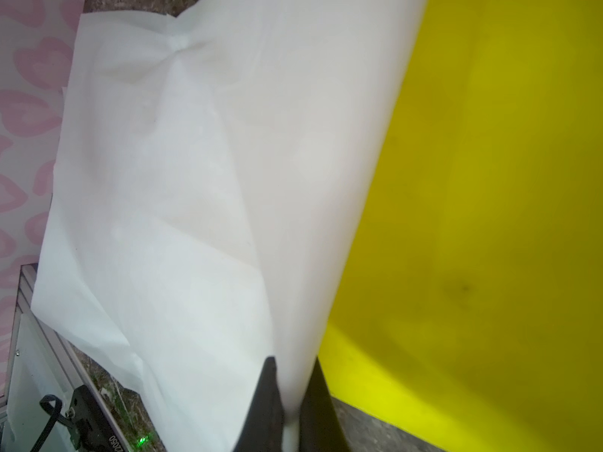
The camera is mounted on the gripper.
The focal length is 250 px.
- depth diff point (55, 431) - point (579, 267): 20.3 cm
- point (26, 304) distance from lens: 37.1 cm
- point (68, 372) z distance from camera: 32.0 cm
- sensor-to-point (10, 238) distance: 34.2 cm
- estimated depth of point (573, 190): 9.2 cm
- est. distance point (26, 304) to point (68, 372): 14.9 cm
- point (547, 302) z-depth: 9.7 cm
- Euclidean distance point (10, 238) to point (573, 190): 57.7 cm
